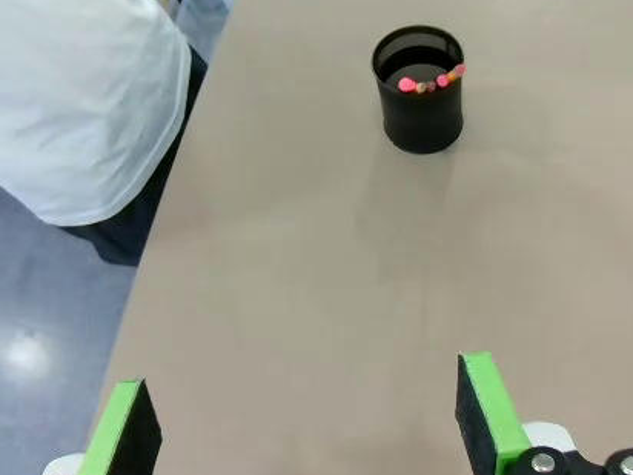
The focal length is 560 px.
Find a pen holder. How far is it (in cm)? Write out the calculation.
Pixel: (423, 123)
Edge pixels: (417, 26), (417, 152)
Apparent span = 152 - 26 = 126 px
Physical span: about 12.4 cm
Distance from the camera = focal length * physical span / apparent span = 560 * 12.4 / 126 = 55.1 cm
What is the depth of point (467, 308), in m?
0.48
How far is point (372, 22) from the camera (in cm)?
63.3
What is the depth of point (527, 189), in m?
0.51
